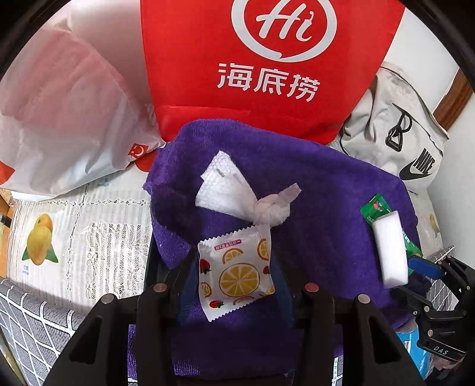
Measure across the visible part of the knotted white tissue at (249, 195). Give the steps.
True span ~ 8.3 cm
Endpoints: (201, 175), (289, 213)
Span in the image = sqrt((289 - 201)**2 + (213 - 175)**2) = 96 px
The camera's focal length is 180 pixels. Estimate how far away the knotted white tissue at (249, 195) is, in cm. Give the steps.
Depth = focal length * true span / span in the image = 180 * 8.3 / 96 = 15.6 cm
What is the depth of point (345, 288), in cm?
14.8
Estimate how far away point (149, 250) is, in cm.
11.4
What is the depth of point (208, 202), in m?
0.157
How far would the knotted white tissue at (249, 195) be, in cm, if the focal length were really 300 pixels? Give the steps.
Depth = focal length * true span / span in the image = 300 * 8.3 / 96 = 25.9 cm
